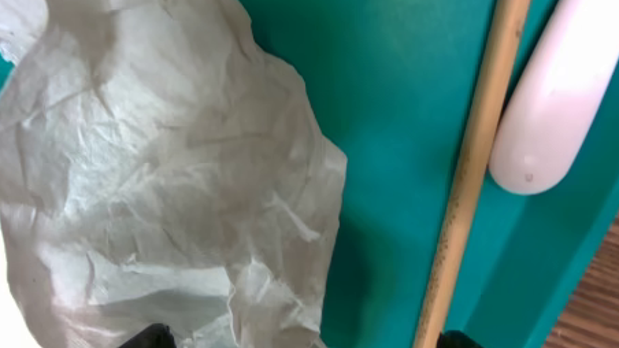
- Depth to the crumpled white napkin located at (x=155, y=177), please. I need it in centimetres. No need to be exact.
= 10
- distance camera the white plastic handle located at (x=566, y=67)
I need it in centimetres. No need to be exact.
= 11
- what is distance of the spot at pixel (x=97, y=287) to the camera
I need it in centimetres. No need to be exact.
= 10
